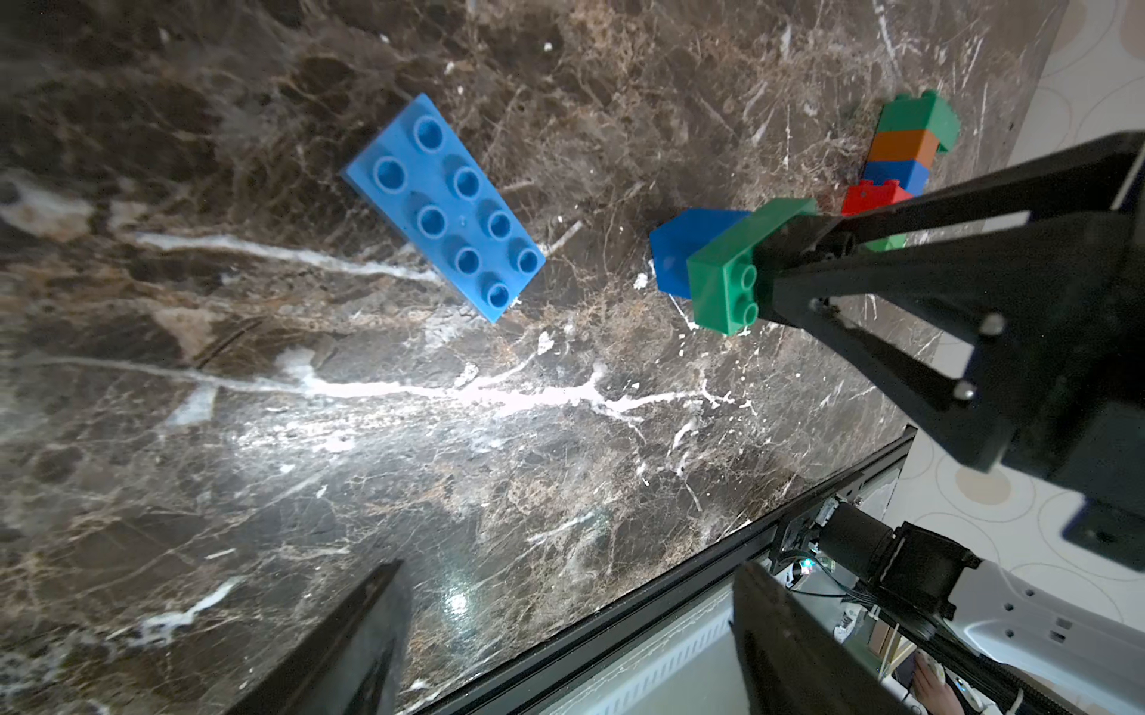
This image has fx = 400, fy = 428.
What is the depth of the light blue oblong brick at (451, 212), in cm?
12.2
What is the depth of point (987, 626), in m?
0.341
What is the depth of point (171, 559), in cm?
13.2
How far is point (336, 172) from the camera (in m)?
0.126
